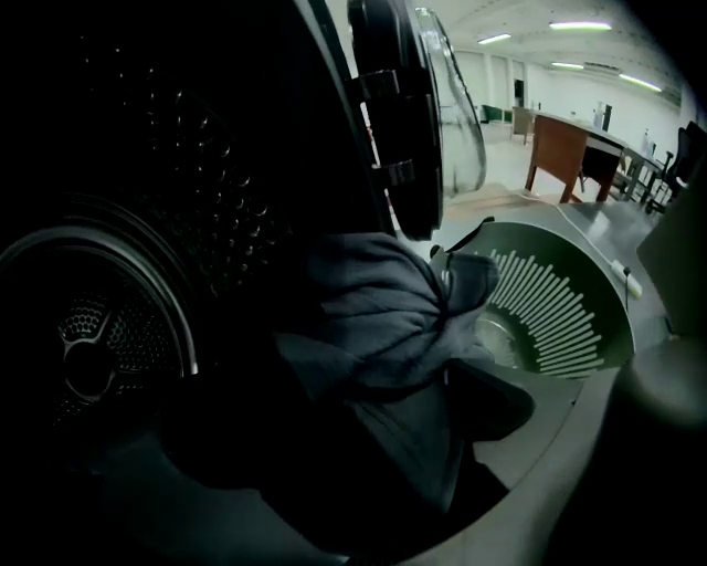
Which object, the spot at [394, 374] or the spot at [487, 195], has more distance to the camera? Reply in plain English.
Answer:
Looks like the spot at [487, 195].
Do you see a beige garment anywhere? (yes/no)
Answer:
no
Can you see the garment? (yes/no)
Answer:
yes
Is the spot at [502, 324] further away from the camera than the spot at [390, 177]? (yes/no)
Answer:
yes
